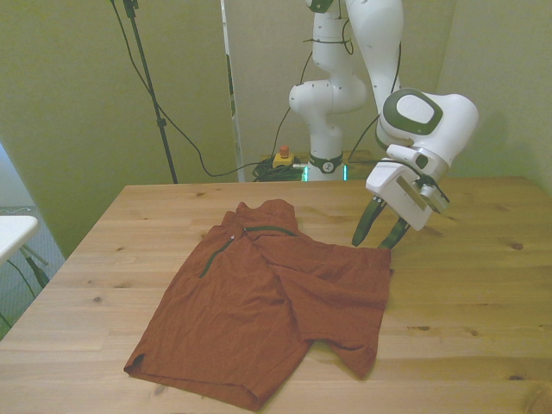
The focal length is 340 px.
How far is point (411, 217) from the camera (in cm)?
67.8
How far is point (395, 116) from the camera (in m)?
0.639
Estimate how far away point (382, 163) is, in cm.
61.7
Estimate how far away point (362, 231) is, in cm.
63.7
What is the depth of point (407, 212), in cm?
66.4
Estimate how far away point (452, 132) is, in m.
0.622
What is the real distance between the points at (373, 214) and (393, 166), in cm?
9.4
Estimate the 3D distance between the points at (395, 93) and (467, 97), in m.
0.129
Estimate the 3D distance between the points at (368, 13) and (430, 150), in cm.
30.5
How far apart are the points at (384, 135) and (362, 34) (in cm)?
21.7
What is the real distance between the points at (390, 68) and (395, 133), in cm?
19.4
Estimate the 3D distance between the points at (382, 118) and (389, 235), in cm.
23.9
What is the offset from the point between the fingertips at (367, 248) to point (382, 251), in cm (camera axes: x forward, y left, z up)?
2.1, -3.6, -0.8
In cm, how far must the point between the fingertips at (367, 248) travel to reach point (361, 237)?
5.1
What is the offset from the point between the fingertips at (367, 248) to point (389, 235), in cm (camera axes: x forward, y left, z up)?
2.6, -5.2, 2.4
